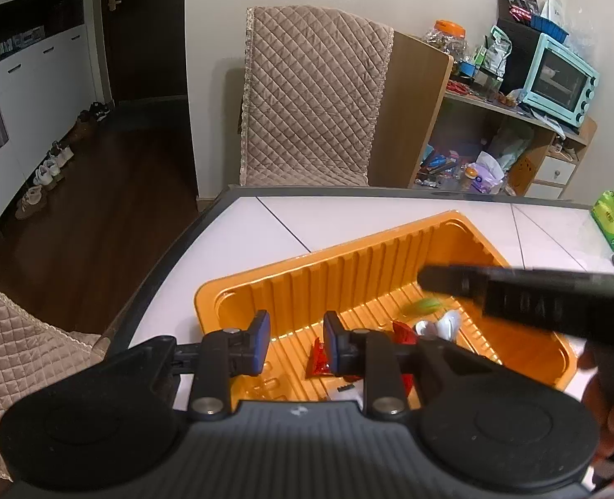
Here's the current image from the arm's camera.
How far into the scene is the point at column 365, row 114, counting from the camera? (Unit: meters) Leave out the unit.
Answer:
0.908
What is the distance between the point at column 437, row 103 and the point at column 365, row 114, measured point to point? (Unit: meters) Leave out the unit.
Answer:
0.248
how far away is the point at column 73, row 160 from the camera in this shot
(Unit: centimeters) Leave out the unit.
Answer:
161.8
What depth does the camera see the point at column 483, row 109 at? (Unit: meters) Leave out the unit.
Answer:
1.145
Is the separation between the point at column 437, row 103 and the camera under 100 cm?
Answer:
Yep.
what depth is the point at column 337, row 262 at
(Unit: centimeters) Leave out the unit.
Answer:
24.4
